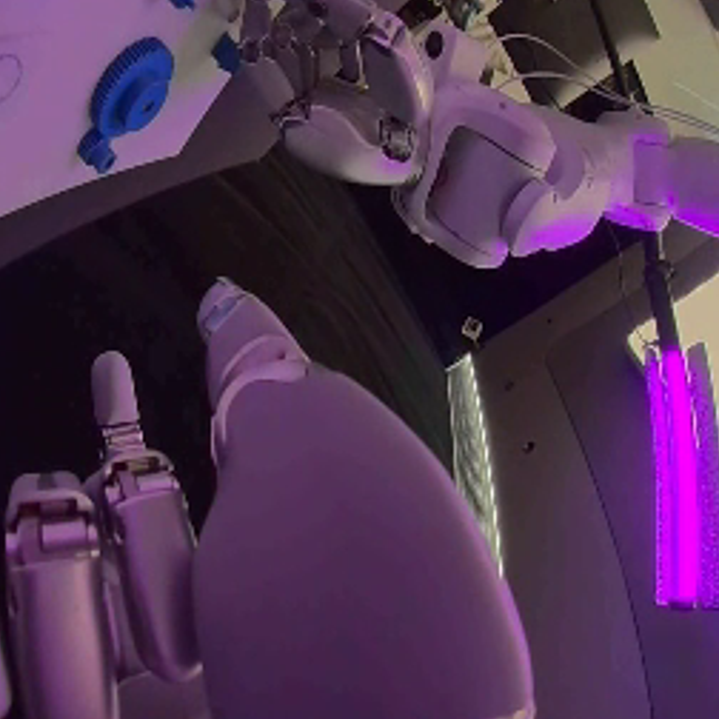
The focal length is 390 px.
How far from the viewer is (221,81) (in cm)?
31.8

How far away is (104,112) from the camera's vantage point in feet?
0.594

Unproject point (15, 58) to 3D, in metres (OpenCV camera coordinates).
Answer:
(-0.134, -0.117, 0.105)

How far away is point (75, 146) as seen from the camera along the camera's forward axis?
7.67 inches

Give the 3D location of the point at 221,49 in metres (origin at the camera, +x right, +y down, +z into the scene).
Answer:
(-0.091, -0.201, 0.261)

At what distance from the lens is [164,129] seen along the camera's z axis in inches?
11.67

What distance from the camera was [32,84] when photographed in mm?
124

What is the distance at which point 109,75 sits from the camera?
171 millimetres

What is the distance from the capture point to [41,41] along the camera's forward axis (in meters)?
0.113

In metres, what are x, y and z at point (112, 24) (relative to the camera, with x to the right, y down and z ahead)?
(-0.112, -0.150, 0.148)

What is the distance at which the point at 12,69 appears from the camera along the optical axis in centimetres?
10.7

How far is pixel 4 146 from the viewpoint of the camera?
132 mm
